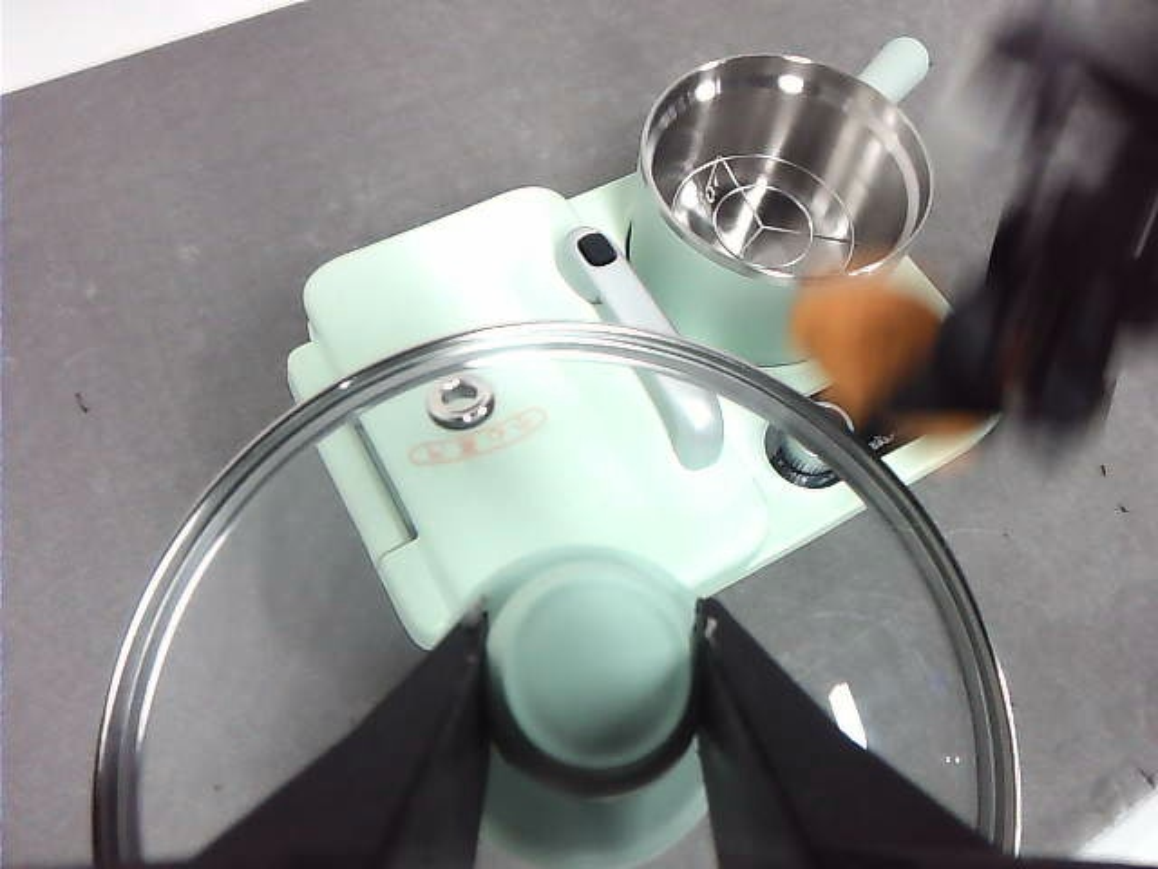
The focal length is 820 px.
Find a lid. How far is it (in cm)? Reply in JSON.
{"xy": [380, 516], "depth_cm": 41.1}
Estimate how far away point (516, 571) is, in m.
0.123
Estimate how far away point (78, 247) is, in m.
0.553
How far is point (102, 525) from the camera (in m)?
0.472
